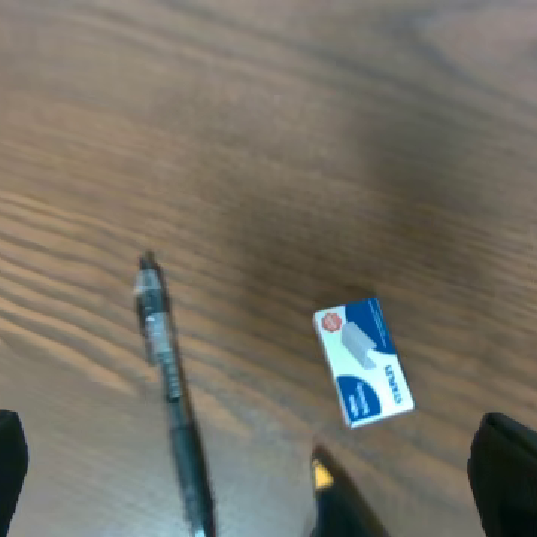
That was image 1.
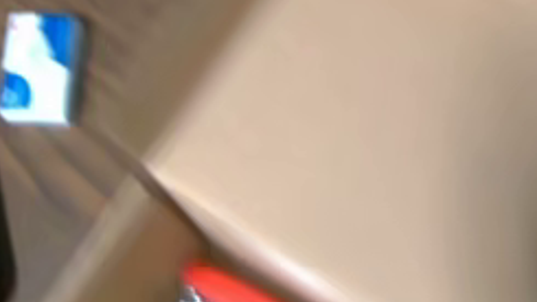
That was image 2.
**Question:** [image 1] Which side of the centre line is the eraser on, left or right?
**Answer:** right

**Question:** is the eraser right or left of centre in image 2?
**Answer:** left

